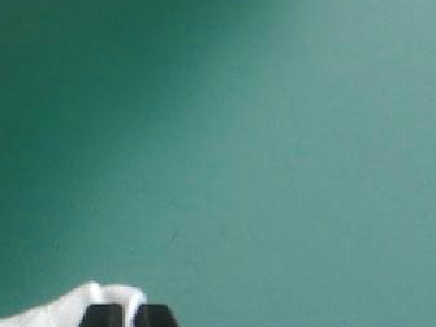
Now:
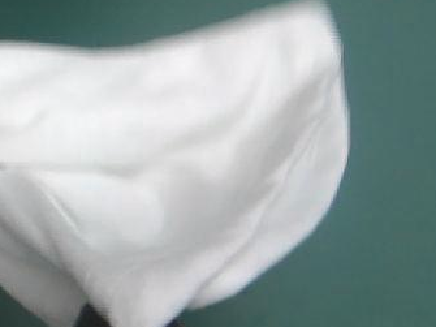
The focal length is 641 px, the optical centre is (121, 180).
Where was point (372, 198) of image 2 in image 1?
[256, 305]
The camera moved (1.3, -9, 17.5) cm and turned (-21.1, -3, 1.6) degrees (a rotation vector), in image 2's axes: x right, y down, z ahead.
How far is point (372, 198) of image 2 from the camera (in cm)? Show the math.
In image 1: (256, 305)
Lens distortion: small
Without the rotation = (256, 305) rotated by (21.1, 3, -1.6) degrees = (292, 62)
Disparity in y = 62 - 198 = -136 px
Pixels from centre = 62 - 180 = -118 px
Depth = (focal length * move down - pixels from centre * move ahead) / disparity = (641 * (-9) - (-118) * 17.5) / (-136) = (-5769 - (-2065)) / (-136) = -3704 / (-136) = 27.2 cm
